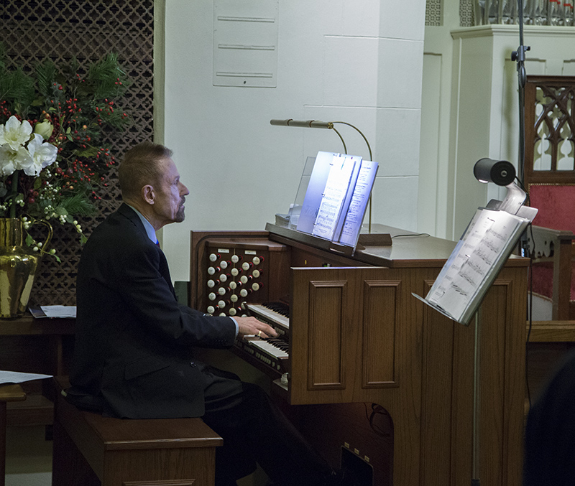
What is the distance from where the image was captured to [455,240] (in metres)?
10.9

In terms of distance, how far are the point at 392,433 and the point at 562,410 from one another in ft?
12.8

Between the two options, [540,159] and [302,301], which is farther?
[540,159]

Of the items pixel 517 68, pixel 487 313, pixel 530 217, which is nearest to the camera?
pixel 530 217

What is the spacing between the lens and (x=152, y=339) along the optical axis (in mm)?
5328

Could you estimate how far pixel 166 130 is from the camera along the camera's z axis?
7687mm

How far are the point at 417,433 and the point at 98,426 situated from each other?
1.02 m

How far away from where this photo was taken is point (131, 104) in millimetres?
7641

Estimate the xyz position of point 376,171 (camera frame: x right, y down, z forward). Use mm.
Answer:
(301, -243, 5422)

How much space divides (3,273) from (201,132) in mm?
1521

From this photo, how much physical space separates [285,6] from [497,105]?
9.13 feet

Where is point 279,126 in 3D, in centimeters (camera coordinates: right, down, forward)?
(-4, -58, 796)

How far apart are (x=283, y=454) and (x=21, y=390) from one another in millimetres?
920

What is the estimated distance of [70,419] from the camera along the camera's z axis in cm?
562

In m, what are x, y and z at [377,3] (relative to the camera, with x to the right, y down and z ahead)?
(0.45, -1.20, 7.98)

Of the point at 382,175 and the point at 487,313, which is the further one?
the point at 382,175

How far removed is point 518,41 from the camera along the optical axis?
10.2m

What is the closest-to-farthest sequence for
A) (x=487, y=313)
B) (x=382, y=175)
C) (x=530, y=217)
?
1. (x=530, y=217)
2. (x=487, y=313)
3. (x=382, y=175)

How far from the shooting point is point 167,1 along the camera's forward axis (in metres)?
7.57

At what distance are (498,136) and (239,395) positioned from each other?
5.12 metres

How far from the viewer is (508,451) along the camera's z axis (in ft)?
17.3

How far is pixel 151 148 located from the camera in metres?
5.82

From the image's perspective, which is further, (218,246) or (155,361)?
(218,246)
